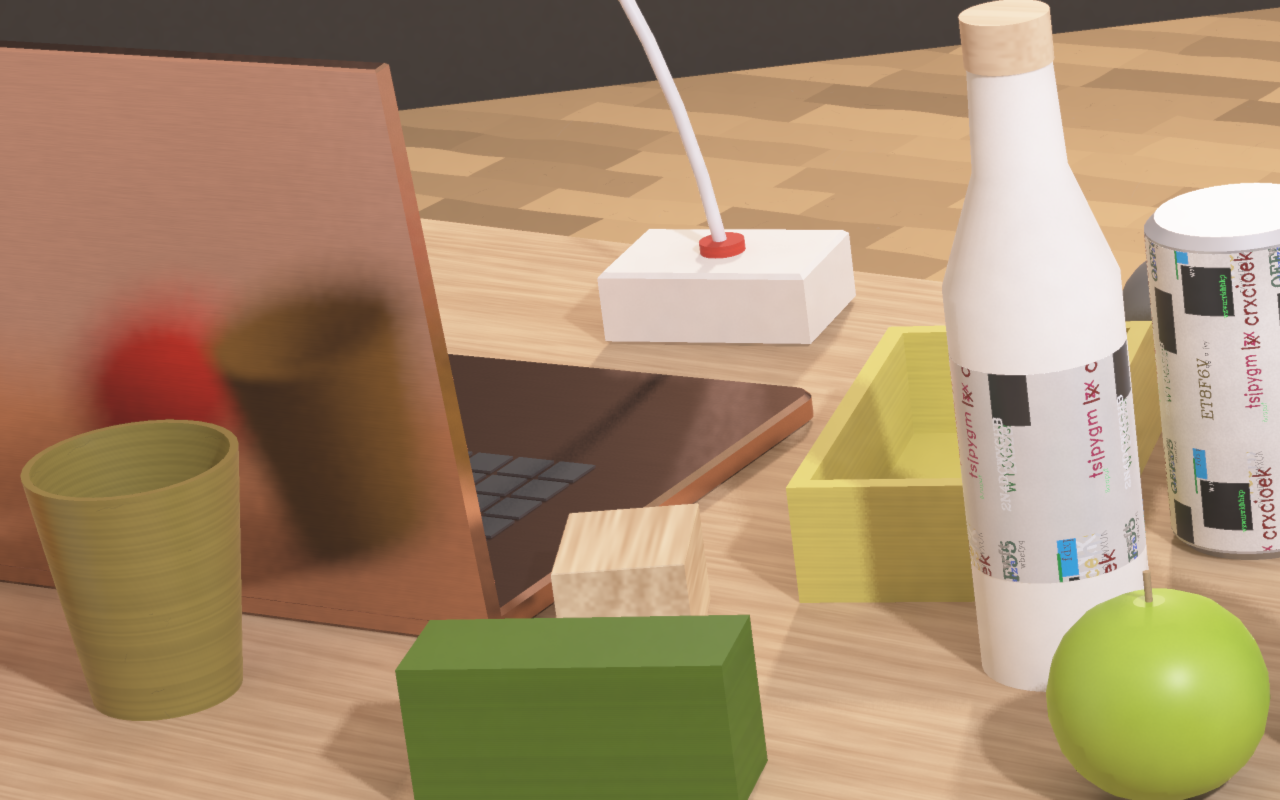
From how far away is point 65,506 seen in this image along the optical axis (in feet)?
5.72

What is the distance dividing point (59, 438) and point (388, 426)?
0.16 m

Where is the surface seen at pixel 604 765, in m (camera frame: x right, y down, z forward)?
(-0.012, 0.120, 1.650)

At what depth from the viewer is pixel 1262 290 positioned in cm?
175.4

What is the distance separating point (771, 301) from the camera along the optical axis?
206.0 centimetres

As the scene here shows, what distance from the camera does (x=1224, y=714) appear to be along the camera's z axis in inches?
62.28

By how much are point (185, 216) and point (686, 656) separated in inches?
10.81

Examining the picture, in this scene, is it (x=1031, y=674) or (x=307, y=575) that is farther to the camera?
(x=307, y=575)

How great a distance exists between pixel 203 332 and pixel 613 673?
0.827 ft

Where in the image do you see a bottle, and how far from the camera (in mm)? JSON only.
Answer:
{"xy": [1036, 363], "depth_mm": 1665}

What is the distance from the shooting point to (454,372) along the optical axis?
2051 mm

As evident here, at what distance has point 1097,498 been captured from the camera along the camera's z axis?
1.69 metres

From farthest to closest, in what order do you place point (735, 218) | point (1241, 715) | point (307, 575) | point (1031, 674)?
point (735, 218) > point (307, 575) > point (1031, 674) > point (1241, 715)

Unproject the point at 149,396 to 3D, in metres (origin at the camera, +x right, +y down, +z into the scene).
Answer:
(-0.179, -0.001, 1.836)

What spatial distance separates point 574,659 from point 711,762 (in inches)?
2.21

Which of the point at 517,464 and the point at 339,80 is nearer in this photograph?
the point at 339,80

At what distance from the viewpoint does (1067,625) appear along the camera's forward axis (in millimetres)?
1697

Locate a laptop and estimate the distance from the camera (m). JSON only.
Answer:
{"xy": [306, 341], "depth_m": 1.783}

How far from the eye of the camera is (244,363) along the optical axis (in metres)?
1.80
